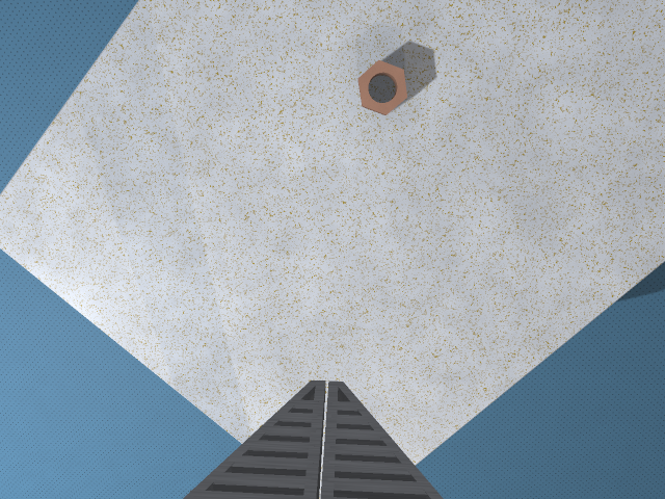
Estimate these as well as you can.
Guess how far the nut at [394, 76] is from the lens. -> About 37.9 centimetres from the camera.
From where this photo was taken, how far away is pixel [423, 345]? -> About 46.2 centimetres from the camera.
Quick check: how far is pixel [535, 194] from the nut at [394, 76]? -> Looks like 16.8 centimetres.
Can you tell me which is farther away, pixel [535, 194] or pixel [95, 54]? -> Pixel [95, 54] is further away.
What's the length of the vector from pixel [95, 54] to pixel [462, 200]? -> About 94.7 centimetres.
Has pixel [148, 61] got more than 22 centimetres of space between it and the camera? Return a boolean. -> true
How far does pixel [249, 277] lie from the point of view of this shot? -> Looks like 45.4 centimetres.
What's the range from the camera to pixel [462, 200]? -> I'd say 42.3 centimetres.
